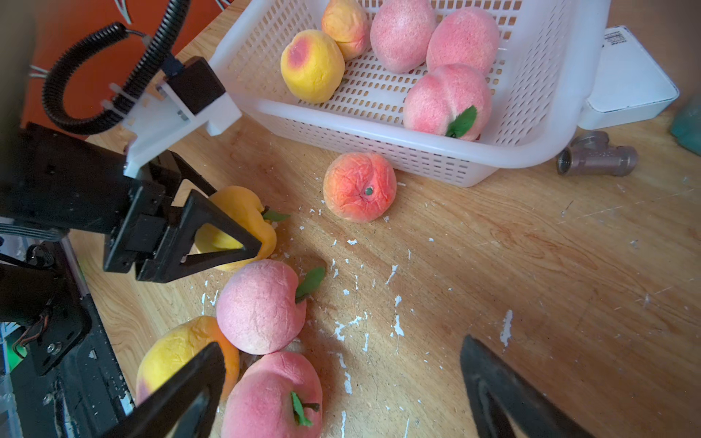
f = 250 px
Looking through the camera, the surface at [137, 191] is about 163 mm away.
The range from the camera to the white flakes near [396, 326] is 227 mm.
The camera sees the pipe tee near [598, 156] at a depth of 219 mm.
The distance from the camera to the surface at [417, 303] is 229 mm.
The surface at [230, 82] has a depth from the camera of 297 mm.
